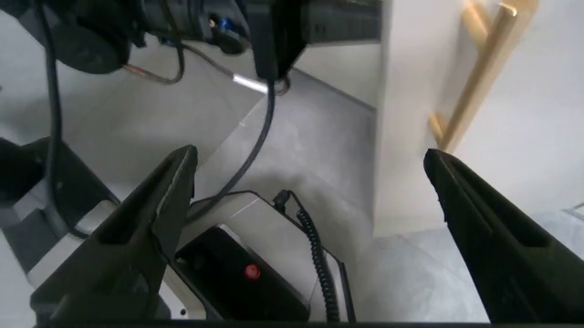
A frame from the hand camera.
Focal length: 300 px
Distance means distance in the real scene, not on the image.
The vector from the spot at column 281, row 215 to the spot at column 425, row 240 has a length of 35 centimeters.
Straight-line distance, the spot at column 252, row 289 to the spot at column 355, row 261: 27 centimeters.
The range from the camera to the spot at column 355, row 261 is 75 centimeters.
